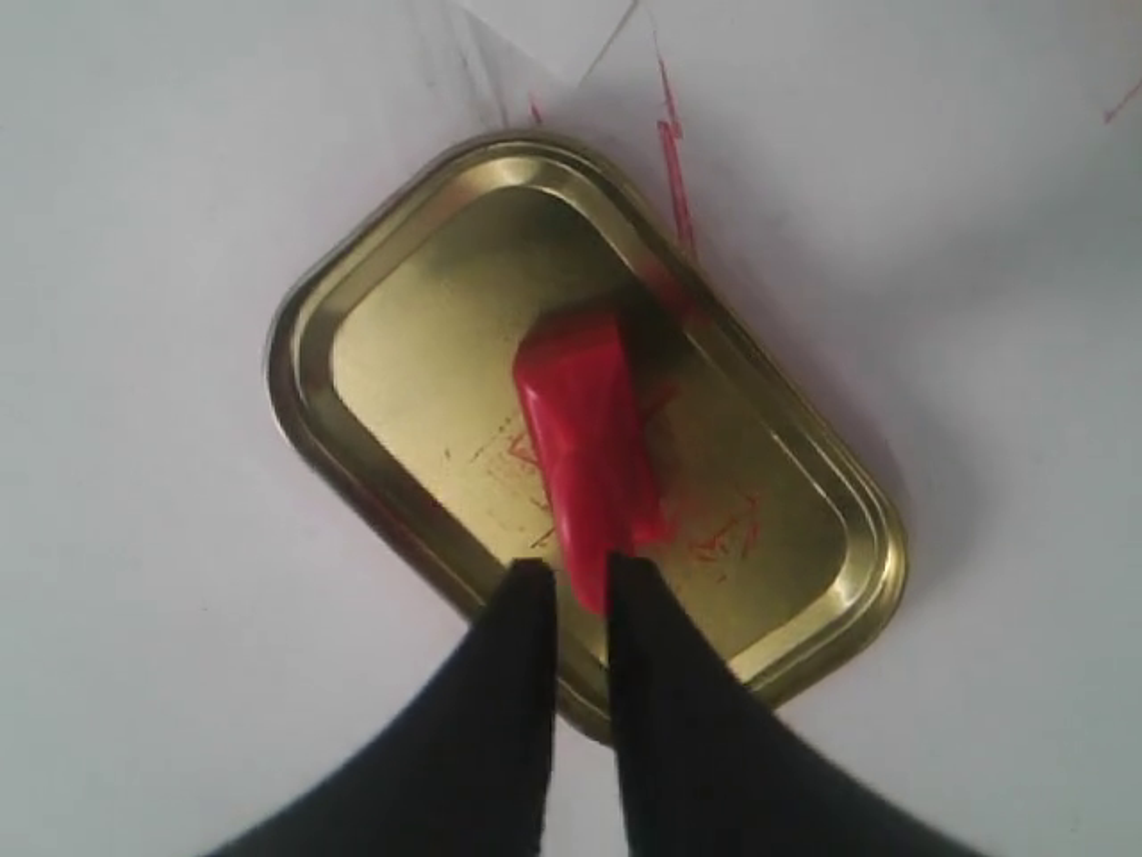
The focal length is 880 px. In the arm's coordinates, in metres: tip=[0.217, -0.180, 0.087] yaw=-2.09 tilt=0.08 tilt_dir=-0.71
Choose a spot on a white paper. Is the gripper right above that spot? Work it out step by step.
White paper: pixel (564, 34)
Where the gripper would land: (573, 490)
Offset right in the image ≈ -0.003 m
Offset up in the image ≈ 0.081 m
Image right, in the arm's axes = (cos(yaw), sin(yaw)) = (cos(-2.09), sin(-2.09)) = (-0.496, -0.868)
Image up, in the arm's axes = (-sin(yaw), cos(yaw)) = (0.868, -0.496)
Move = offset right × image right + offset up × image up = -0.003 × (-0.496, -0.868) + 0.081 × (0.868, -0.496) = (0.072, -0.038) m
Target = tip + move = (0.217, -0.180) + (0.072, -0.038) = (0.289, -0.218) m
Length of the move = √(0.072² + (-0.038)²) = 0.081 m
Lined up (within 0.02 m)? 0.081 ≥ 0.02, so no
